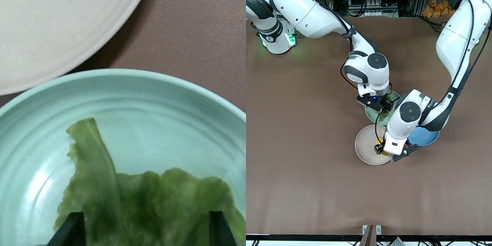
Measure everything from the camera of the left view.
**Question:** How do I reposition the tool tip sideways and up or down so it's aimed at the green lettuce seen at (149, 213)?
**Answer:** 0.002 meters to the right; 0.005 meters up

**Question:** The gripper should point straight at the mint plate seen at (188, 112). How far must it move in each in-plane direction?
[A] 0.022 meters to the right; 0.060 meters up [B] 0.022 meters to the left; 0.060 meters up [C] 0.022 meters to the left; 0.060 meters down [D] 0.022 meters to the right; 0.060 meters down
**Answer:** A

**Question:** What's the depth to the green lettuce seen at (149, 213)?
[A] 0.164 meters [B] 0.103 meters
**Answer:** A

